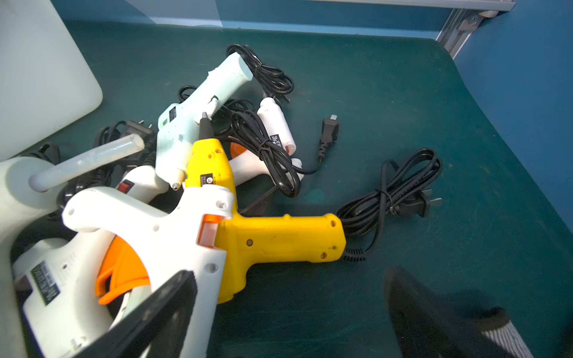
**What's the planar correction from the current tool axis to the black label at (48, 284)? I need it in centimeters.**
The gripper should go 14.2 cm left and 2.3 cm down.

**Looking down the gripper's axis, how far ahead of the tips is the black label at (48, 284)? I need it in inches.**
The black label at (48, 284) is 0.6 in ahead.

